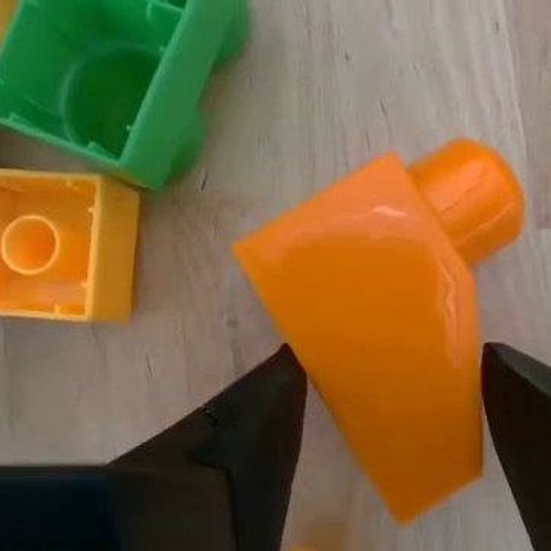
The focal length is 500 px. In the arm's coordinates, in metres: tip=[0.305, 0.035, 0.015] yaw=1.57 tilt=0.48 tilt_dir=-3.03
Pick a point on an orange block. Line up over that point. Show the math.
Orange block: at (380, 331)
Spot straight below the gripper: (391, 362)
Offset right in the picture ≈ -0.002 m
Offset up in the picture ≈ 0.007 m
Picture right, in the arm's axes = (cos(yaw), sin(yaw)) = (cos(1.57), sin(1.57)) = (0.001, 1.000)
Picture up, in the arm's axes = (-sin(yaw), cos(yaw)) = (-1.000, 0.001)
Move = offset right × picture right + offset up × picture up = -0.002 × (0.001, 1.000) + 0.007 × (-1.000, 0.001) = (-0.007, -0.002) m
New position = tip + move = (0.305, 0.035) + (-0.007, -0.002) = (0.298, 0.033) m
Distance to move = √((-0.007)² + (-0.002)²) = 0.007 m
Lined up to begin with (within 0.02 m)? 0.007 < 0.02, so yes
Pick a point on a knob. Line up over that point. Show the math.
Knob: at (472, 192)
Spot straight below the gripper: (391, 362)
Offset right in the picture ≈ 0.016 m
Offset up in the picture ≈ 0.035 m
Picture right, in the arm's axes = (cos(yaw), sin(yaw)) = (cos(1.57), sin(1.57)) = (0.001, 1.000)
Picture up, in the arm's axes = (-sin(yaw), cos(yaw)) = (-1.000, 0.001)
Move = offset right × picture right + offset up × picture up = 0.016 × (0.001, 1.000) + 0.035 × (-1.000, 0.001) = (-0.035, 0.016) m
New position = tip + move = (0.305, 0.035) + (-0.035, 0.016) = (0.270, 0.051) m
Distance to move = √((-0.035)² + 0.016²) = 0.038 m
Lined up to begin with (within 0.02 m)? 0.038 ≥ 0.02, so no
